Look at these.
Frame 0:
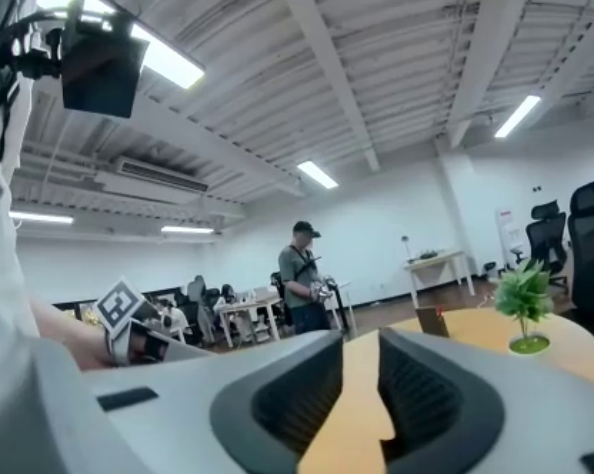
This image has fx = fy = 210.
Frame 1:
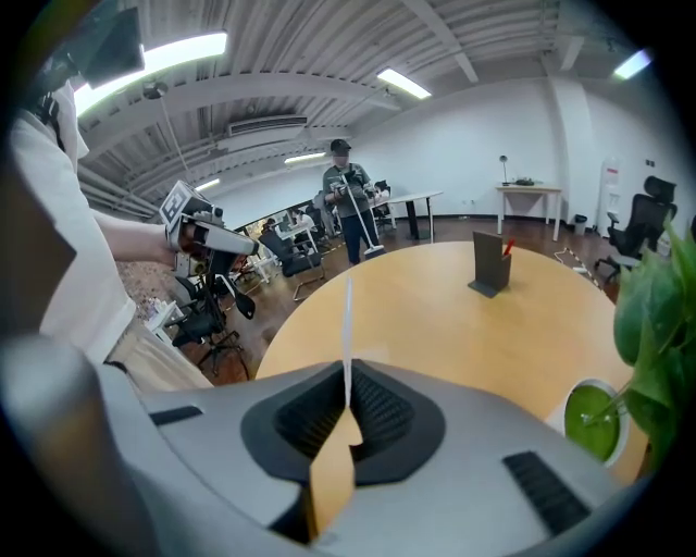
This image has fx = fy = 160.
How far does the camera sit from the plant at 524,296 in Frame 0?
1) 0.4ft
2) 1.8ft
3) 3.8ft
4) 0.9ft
4)
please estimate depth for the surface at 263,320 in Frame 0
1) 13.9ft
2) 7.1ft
1)
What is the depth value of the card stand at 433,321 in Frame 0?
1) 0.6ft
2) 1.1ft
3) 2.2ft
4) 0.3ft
3)
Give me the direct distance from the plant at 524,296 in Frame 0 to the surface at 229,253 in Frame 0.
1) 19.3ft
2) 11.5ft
1)
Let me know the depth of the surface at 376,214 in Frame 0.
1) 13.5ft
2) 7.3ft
1)
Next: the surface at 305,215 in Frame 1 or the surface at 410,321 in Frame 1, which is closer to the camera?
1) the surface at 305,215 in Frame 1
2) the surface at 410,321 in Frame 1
2)
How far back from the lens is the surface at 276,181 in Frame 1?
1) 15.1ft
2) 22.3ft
1)
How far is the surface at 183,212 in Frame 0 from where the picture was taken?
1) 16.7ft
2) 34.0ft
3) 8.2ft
1)
